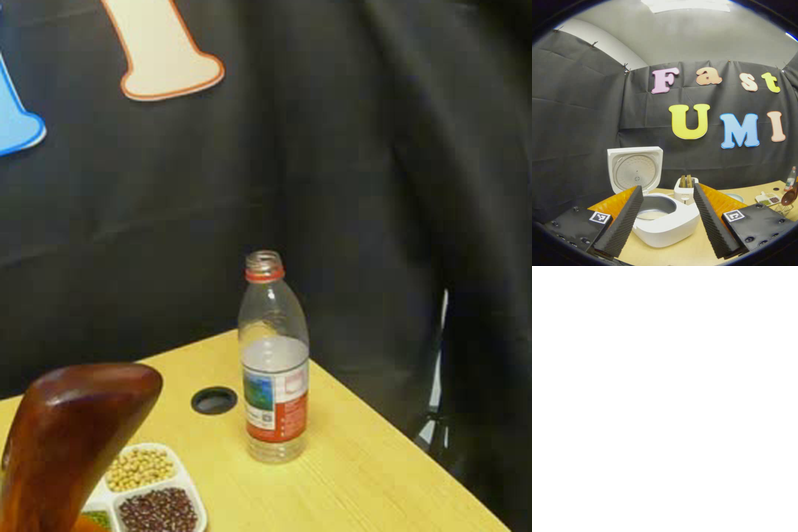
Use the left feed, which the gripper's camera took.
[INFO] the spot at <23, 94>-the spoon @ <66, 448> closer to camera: The spoon @ <66, 448>.
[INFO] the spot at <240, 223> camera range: 0.763 metres.
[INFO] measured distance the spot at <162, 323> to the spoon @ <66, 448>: 0.675 metres.
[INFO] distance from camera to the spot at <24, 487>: 0.076 metres.
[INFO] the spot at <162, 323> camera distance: 0.736 metres.
